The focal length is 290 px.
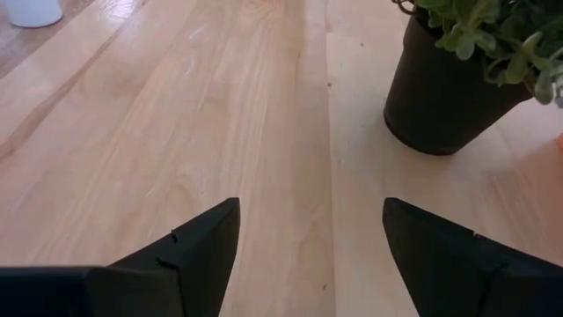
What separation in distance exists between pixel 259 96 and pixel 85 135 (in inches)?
4.72

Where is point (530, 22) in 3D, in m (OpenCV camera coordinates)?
(0.086, -0.048, 0.099)

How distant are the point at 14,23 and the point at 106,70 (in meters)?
0.10

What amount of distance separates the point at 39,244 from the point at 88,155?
0.06 metres

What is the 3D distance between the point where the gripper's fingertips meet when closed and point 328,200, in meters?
0.07

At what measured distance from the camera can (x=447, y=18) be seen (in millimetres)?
110

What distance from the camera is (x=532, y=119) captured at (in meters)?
0.25

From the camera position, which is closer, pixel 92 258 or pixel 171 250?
pixel 171 250

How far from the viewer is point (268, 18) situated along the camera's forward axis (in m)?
0.30

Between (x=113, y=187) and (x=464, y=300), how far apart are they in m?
0.17

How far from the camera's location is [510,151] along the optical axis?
219 millimetres

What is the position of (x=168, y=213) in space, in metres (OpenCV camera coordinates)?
(-0.062, 0.029, 0.154)

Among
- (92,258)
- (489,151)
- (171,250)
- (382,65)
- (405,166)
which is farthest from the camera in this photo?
(382,65)

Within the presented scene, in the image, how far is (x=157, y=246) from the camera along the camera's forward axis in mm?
68

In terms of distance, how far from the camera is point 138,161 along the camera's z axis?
0.17m

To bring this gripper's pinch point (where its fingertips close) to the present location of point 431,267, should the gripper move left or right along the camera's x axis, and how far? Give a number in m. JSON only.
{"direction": "right", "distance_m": 0.029}

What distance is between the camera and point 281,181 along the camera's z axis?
0.18 meters

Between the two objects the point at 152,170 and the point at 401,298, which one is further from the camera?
the point at 152,170

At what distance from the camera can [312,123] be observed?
0.692 ft

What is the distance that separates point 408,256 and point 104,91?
220 mm

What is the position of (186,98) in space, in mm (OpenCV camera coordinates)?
(-71, -46, 211)

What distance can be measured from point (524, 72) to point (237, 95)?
17.1cm

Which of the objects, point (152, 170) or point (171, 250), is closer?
point (171, 250)

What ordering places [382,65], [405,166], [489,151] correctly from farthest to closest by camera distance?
[382,65] → [489,151] → [405,166]

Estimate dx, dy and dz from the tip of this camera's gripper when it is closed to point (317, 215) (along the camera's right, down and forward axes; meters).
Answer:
(0.009, 0.013, 0.055)

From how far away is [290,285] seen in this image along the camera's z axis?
13.8 centimetres

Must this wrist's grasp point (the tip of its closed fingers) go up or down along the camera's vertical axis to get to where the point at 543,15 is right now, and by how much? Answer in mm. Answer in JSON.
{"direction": "up", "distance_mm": 66}
